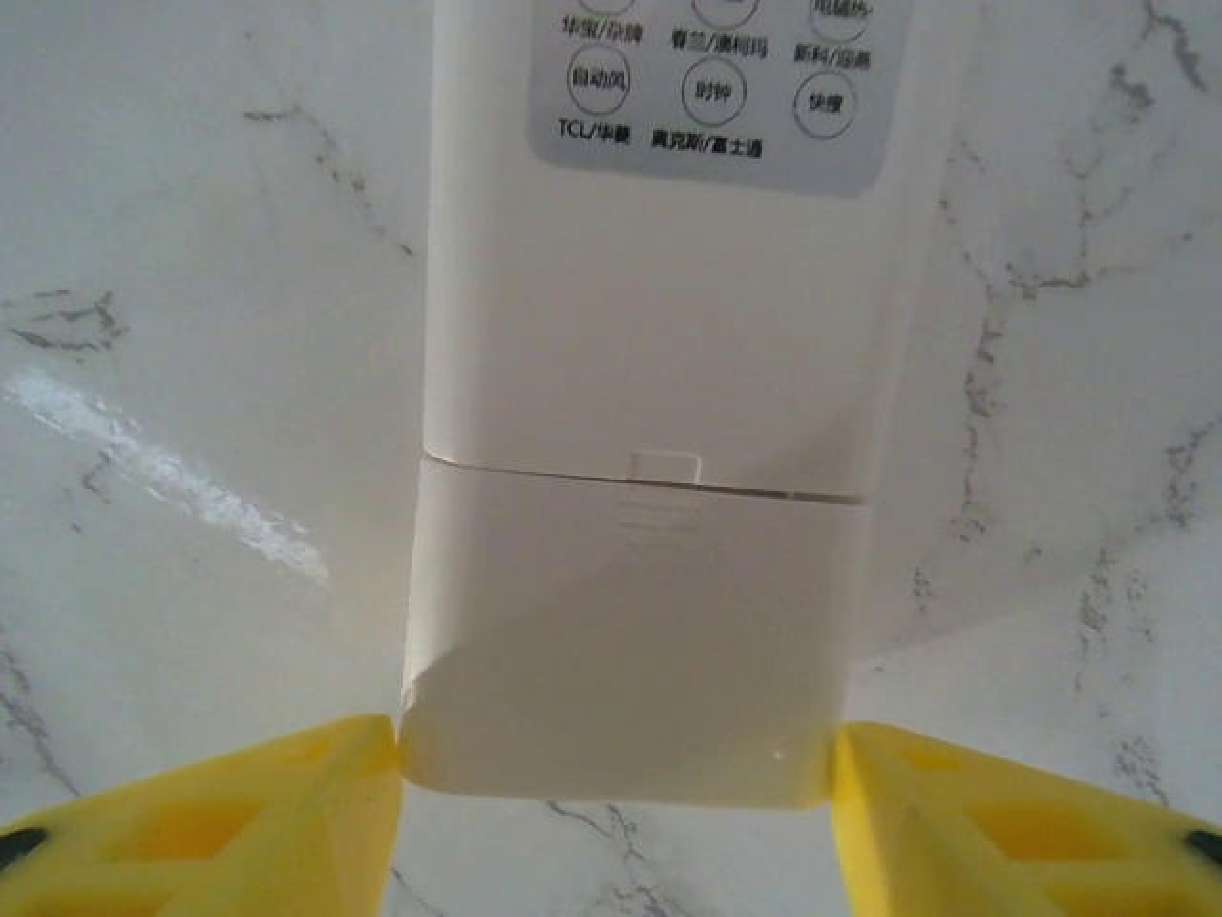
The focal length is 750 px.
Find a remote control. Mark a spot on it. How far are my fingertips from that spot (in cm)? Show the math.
Where the fingertips would meet: at (615, 755), depth: about 9.3 cm
Remote control: at (650, 383), depth: about 8.1 cm
Ahead = object depth - fingertip depth = 8.1 - 9.3 = -1.2 cm
Right of the fingertips: about 0.4 cm
Down from the fingertips: about -4.5 cm
Distance = sqrt(ahead^2 + right^2 + down^2) = sqrt((-1.2)^2 + 0.4^2 + (-4.5)^2) = 4.7 cm
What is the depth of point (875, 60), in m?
0.072
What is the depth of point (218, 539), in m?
0.103
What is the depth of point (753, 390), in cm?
8.1
